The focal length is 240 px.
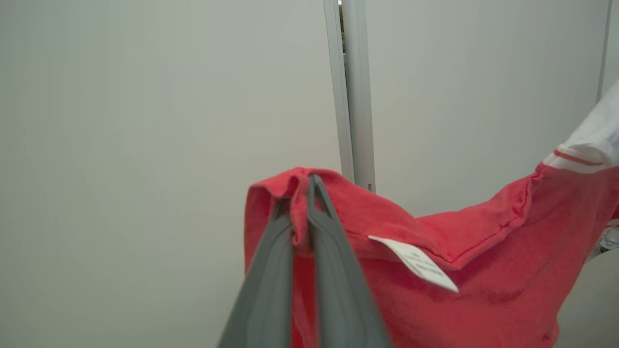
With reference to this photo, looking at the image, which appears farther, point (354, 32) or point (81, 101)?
point (354, 32)

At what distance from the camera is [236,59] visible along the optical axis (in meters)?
0.347

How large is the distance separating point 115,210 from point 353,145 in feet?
1.289

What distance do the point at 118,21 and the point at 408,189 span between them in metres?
0.566

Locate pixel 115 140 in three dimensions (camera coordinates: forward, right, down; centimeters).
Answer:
(31.2, -25.8, -3.4)

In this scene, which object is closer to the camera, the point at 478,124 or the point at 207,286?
the point at 207,286

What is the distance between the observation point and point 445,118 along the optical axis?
50.6cm

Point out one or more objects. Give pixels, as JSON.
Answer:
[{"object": "white label", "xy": [416, 263]}]

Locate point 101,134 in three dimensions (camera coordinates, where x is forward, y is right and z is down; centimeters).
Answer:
(30.5, -27.3, -4.2)

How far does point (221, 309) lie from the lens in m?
0.410

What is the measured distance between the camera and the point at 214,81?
1.121ft

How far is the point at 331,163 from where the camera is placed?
0.432 meters

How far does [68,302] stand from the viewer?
32.5 centimetres

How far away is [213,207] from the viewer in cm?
37.3

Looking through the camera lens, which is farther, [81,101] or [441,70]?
[441,70]

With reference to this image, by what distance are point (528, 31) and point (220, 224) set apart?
810mm

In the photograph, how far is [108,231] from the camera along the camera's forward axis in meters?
0.328

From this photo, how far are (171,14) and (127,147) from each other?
18.8 cm
